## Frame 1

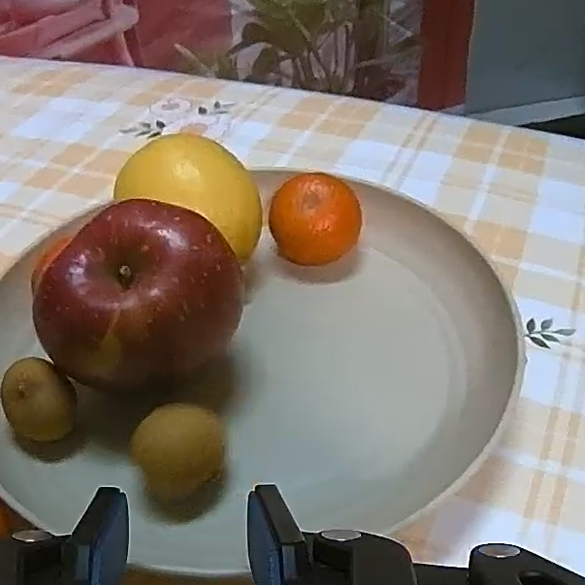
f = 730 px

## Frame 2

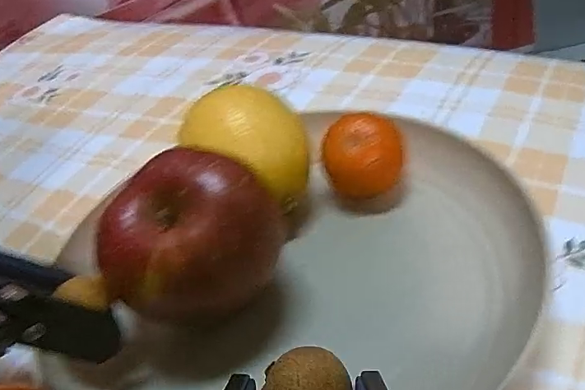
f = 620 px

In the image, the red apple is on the left.
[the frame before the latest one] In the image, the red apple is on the left.
